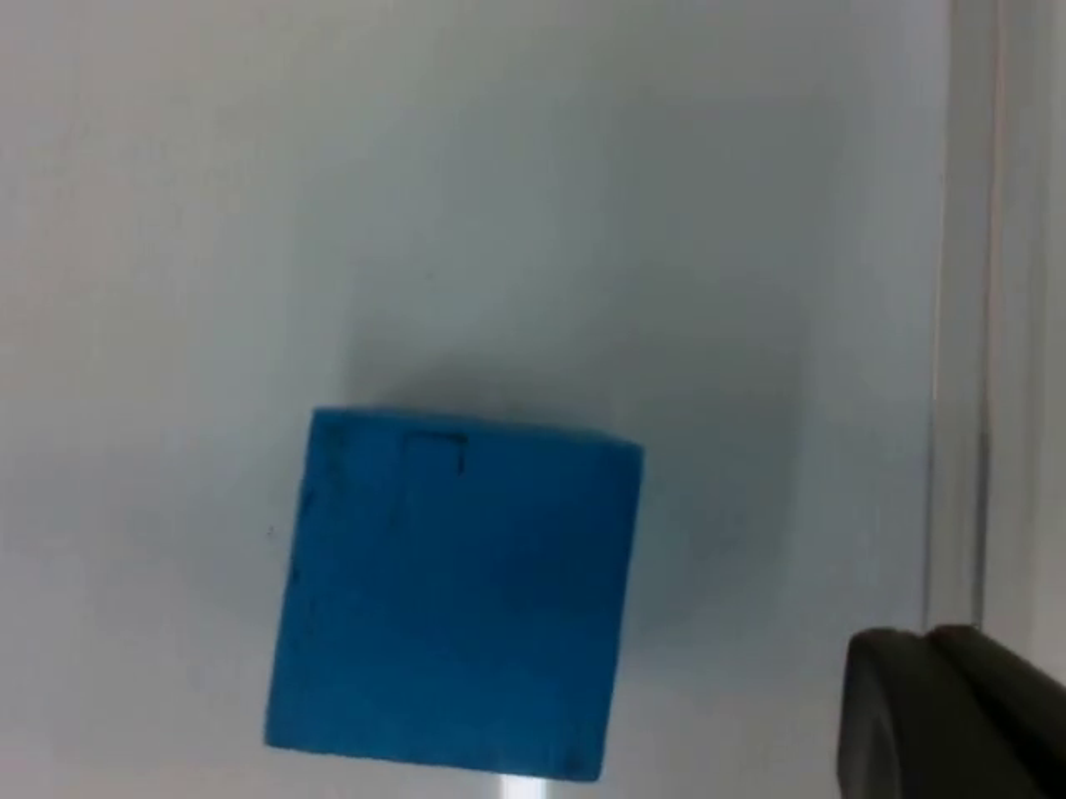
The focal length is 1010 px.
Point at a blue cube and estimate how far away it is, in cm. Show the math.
Location: (452, 590)
Edge pixels: (431, 765), (477, 420)
Apparent size = √((477 − 431)² + (765 − 420)²) = 348 px
Physical size ≈ 4.8 cm
Depth = focal length × physical size / apparent size = 1010 × 4.8 / 348 = 13.9 cm
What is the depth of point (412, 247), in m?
0.19
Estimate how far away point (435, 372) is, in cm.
19.4
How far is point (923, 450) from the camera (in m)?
0.19
